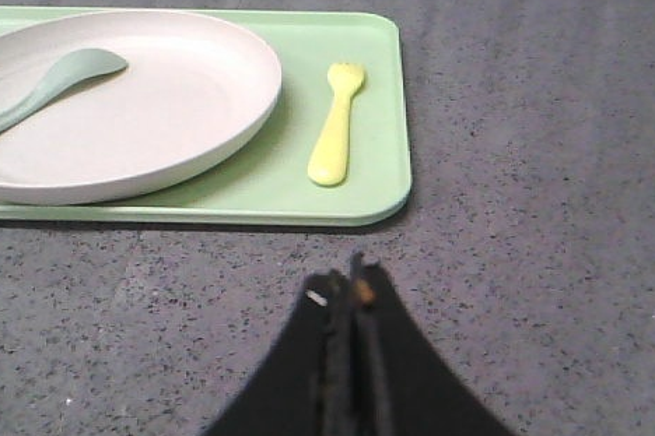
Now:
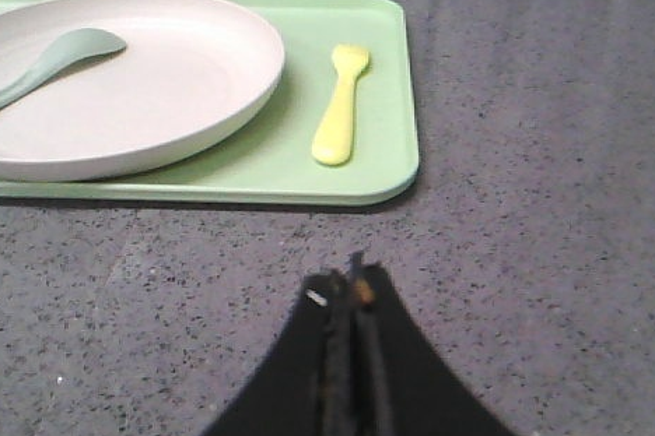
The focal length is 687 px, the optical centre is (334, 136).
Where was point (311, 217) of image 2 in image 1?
[307, 238]
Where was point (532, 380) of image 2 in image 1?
[516, 399]
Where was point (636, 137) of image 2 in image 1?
[621, 156]
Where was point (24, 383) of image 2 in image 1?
[35, 405]
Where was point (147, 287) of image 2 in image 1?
[150, 309]
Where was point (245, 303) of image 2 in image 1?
[244, 325]
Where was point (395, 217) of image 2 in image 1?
[388, 237]
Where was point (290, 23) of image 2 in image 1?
[287, 40]
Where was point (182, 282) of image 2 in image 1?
[183, 304]
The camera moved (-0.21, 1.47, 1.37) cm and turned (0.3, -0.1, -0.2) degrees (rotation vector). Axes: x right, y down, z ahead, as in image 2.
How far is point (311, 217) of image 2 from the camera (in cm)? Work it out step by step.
Match in image 1: (307, 238)
Lens distortion: small
Without the rotation = (307, 238) rotated by (-0.3, 0.1, 0.2) degrees = (308, 242)
Disparity in y = 242 - 217 = 25 px
Pixels from centre = 242 - 136 = 106 px
Depth = (focal length * move down - pixels from centre * move ahead) / disparity = (687 * 1.47 - 106 * 1.37) / 25 = (1009.89 - 145.22) / 25 = 864.67 / 25 = 34.6 cm
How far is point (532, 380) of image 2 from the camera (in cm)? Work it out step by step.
Match in image 1: (516, 399)
Lens distortion: small
Without the rotation = (516, 399) rotated by (-0.3, 0.1, 0.2) degrees = (517, 404)
Disparity in y = 404 - 380 = 24 px
Pixels from centre = 404 - 136 = 268 px
Depth = (focal length * move down - pixels from centre * move ahead) / disparity = (687 * 1.47 - 268 * 1.37) / 24 = (1009.89 - 367.16) / 24 = 642.73 / 24 = 26.8 cm
